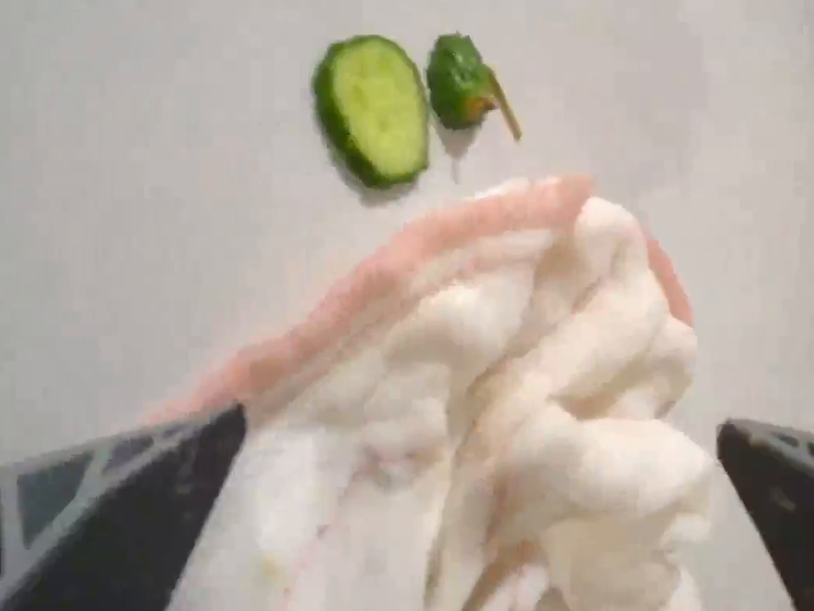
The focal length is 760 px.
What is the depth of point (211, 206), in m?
0.12
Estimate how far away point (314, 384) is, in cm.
10.7
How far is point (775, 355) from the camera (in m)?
0.31
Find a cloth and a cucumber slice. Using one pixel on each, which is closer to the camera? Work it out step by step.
Cloth: at (392, 506), depth ≈ 10.4 cm
Cucumber slice: at (371, 106), depth ≈ 14.9 cm
Depths: 10.4 < 14.9
Answer: cloth
